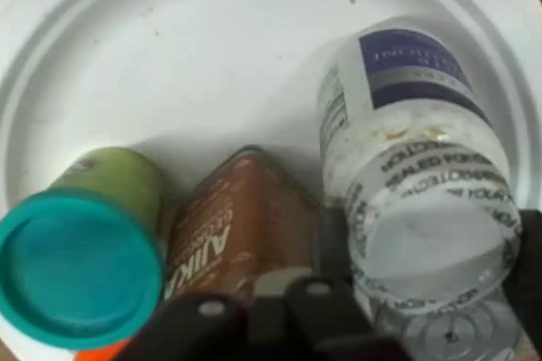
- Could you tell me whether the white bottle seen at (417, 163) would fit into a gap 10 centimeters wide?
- yes
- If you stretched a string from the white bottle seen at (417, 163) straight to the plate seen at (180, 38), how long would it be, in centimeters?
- Estimated: 10.4 centimeters.
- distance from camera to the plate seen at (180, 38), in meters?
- Around 0.232 meters.
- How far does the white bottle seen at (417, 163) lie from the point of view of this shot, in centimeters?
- Close to 16.2 centimeters.
